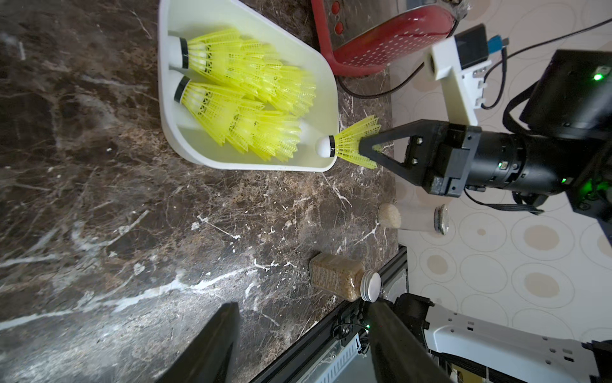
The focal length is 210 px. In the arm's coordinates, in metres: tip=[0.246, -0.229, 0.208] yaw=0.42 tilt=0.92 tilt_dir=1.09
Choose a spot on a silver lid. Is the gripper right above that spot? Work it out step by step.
Silver lid: pixel (371, 286)
Spot straight below the gripper: (171, 247)
Gap right in the image ≈ 0.237 m
Gap up in the image ≈ -0.073 m
Image right, in the arm's axes = (cos(yaw), sin(yaw)) = (cos(0.42), sin(0.42)) = (0.913, 0.408)
Image up, in the arm's axes = (-sin(yaw), cos(yaw)) = (-0.408, 0.913)
Move = gap right × image right + gap up × image up = 0.237 × (0.913, 0.408) + (-0.073) × (-0.408, 0.913) = (0.246, 0.030) m
Goal = tip + move = (0.246, -0.229) + (0.246, 0.030) = (0.492, -0.199) m
Distance to move = √(0.246² + 0.030²) = 0.248 m
Lined up (within 0.02 m)? 0.248 ≥ 0.02, so no
